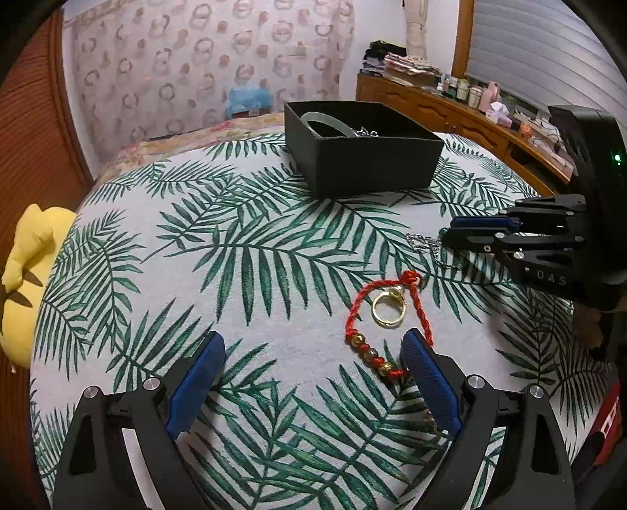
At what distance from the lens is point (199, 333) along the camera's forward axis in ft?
0.40

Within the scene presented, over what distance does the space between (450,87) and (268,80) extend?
1.42m

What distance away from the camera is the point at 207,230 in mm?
177

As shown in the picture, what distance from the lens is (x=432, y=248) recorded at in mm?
173

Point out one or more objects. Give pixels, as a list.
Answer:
- red cord bracelet (384, 314)

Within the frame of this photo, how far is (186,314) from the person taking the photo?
129 mm

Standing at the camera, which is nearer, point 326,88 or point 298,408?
point 298,408

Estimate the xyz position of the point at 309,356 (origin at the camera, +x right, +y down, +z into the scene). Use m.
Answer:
(-0.002, 0.052, 0.118)

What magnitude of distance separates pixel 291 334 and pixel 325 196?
0.405 ft

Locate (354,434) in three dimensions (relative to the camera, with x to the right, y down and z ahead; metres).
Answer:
(0.019, 0.085, 0.091)

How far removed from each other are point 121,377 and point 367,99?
230.6 cm

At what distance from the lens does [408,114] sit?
56.60 inches

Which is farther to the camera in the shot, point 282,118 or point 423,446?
point 282,118

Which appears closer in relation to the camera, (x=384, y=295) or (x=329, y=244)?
(x=384, y=295)

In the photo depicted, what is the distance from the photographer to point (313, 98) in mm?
1802

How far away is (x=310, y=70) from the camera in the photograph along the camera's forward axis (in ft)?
5.27

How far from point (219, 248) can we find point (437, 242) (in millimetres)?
167

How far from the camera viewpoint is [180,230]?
0.581ft
